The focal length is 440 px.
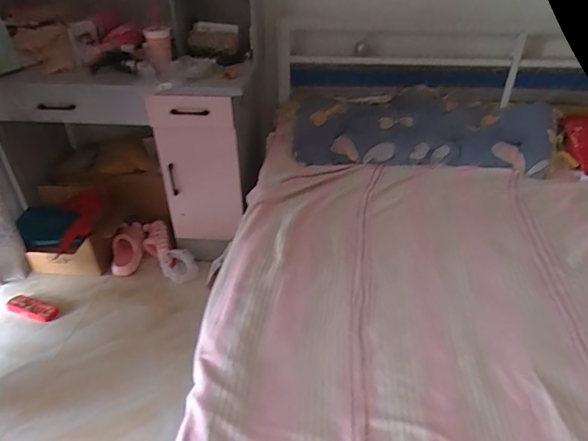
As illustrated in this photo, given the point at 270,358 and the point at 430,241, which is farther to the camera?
the point at 430,241

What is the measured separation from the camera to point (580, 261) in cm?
110.5

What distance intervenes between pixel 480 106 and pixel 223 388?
1434 mm

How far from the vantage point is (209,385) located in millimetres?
806

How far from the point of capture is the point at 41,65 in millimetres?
1387

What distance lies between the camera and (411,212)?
1.296 meters

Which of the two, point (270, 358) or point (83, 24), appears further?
point (83, 24)

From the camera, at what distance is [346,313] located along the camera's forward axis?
3.165 feet

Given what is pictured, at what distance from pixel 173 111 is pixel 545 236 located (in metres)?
1.126

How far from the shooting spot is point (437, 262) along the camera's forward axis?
109.1 centimetres

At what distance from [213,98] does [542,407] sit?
112.3 centimetres

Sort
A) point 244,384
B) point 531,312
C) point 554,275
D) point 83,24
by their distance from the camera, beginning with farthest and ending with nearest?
point 83,24 → point 554,275 → point 531,312 → point 244,384

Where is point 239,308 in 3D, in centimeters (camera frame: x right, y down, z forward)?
(-12.1, 19.6, 97.6)

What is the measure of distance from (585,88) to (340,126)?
90.9cm

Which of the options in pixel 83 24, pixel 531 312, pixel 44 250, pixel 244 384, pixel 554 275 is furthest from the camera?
pixel 44 250

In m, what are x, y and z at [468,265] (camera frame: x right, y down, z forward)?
(0.425, 0.111, 1.064)

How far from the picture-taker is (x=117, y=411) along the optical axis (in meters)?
1.250

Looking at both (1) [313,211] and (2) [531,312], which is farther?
(1) [313,211]

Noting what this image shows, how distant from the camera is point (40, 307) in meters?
1.540

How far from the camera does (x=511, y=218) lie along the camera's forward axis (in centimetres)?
123.9

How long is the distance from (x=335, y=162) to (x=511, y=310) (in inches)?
30.89

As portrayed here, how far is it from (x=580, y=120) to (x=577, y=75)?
17.5 cm

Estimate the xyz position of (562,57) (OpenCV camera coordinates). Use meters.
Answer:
(1.012, -0.616, 1.647)
